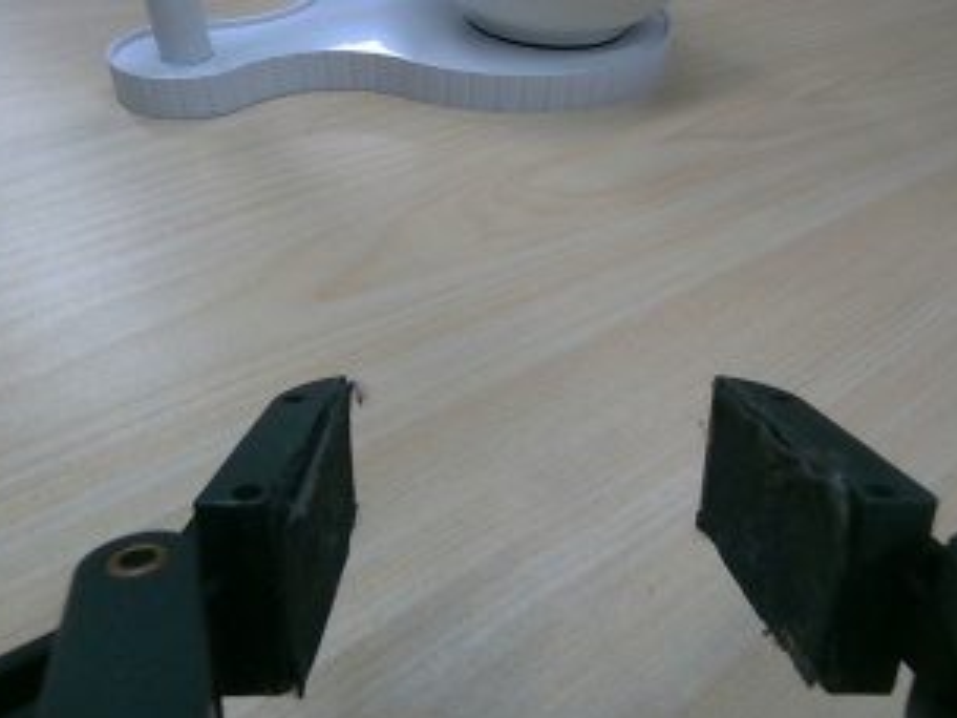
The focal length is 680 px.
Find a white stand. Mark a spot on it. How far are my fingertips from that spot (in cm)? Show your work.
Where the fingertips would meet: pixel (537, 417), depth ≈ 11.2 cm
White stand: pixel (398, 48), depth ≈ 27.6 cm
Forward = object depth − fingertip depth = 27.6 − 11.2 = 16.4 cm
Right of the fingertips ≈ -4.1 cm
Down from the fingertips ≈ -14.0 cm
Straight-line distance = √(forward² + right² + down²) = √(16.4² + (-4.1)² + (-14.0)²) = 21.9 cm
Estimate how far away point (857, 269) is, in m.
0.216
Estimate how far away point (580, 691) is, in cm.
11.9
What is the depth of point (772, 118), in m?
0.292
